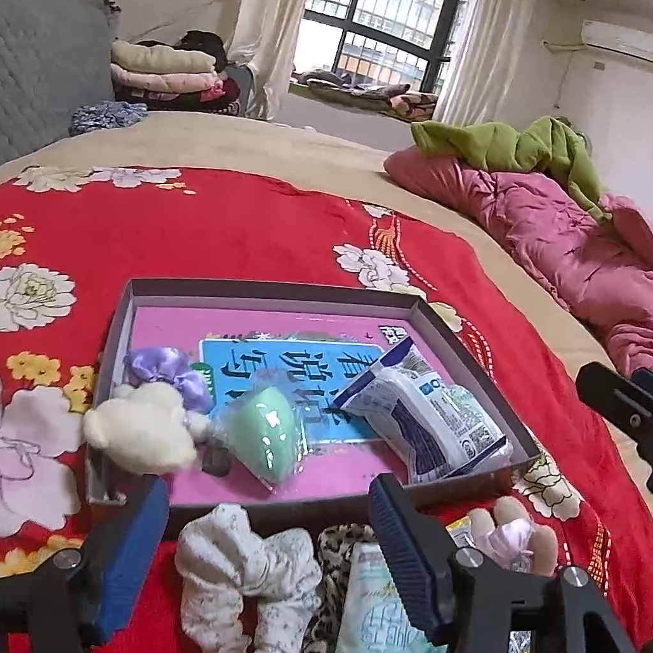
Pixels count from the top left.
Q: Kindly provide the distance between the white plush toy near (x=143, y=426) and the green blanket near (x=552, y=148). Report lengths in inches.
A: 50.3 in.
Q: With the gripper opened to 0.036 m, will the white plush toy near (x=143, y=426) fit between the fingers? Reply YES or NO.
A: NO.
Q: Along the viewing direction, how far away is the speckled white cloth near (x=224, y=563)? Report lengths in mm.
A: 158 mm.
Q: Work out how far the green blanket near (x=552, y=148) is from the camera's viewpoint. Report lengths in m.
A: 0.772 m.
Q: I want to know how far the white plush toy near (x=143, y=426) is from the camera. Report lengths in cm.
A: 19.2 cm.
